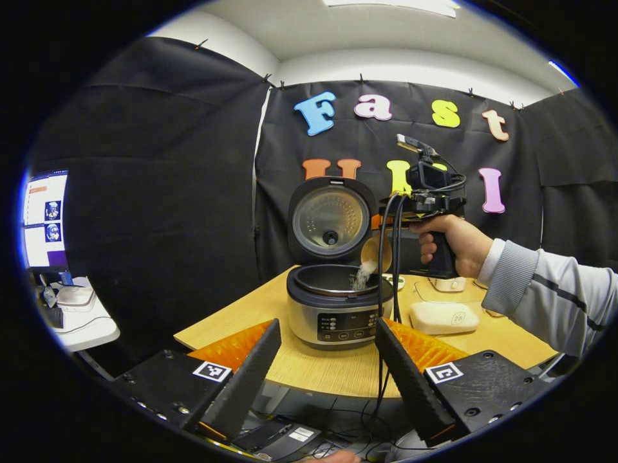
1. Need depth of the surface at (x=315, y=344) from the camera. Measure in inches. Return JSON.
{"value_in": 13.8}
2. Does the surface at (x=205, y=229) appear closer to the camera than the surface at (x=472, y=259) in this picture? Return JSON.
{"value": false}
3. In terms of distance from the camera, does the surface at (x=302, y=271) exceed the surface at (x=349, y=118)? Return JSON.
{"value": false}
4. What distance is the surface at (x=284, y=114) from the camera at in inches? Return JSON.
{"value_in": 42.3}
5. Guess how far the surface at (x=400, y=96) is from the lens. Measure in inches. Return JSON.
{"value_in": 35.0}
6. distance the surface at (x=284, y=114) and the surface at (x=315, y=344)
Measure in inches. Return JSON.
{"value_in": 51.5}
7. Kindly provide the distance between the surface at (x=302, y=271) and the surface at (x=205, y=229). Measure in inches. Return JSON.
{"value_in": 25.5}
